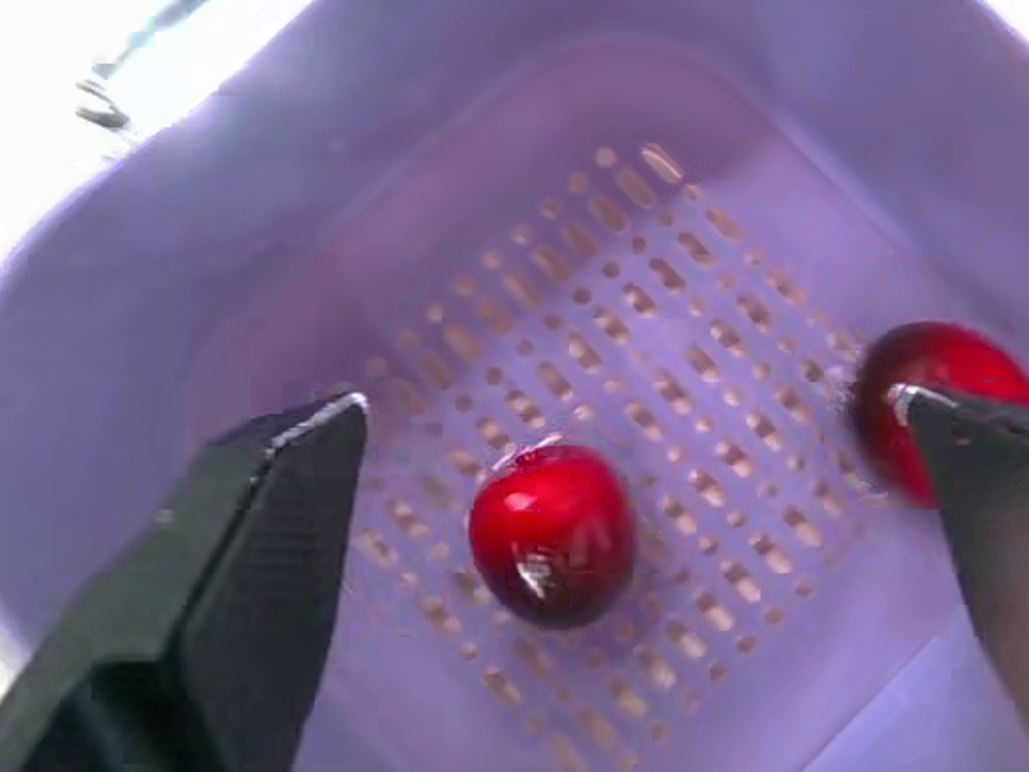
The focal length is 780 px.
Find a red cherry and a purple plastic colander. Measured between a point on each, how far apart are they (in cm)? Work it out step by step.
Red cherry: pixel (550, 524), depth ≈ 13.4 cm
Purple plastic colander: pixel (598, 166), depth ≈ 15.5 cm
Difference in the image plane ≈ 6.7 cm
Depth difference = 15.5 - 13.4 = 2.1 cm
Distance = sqrt(difference in the image plane^2 + depth difference^2) = sqrt(6.7^2 + 2.1^2) = 7.0 cm
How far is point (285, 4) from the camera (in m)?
0.097
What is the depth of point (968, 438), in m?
0.087
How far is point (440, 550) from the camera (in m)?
0.147
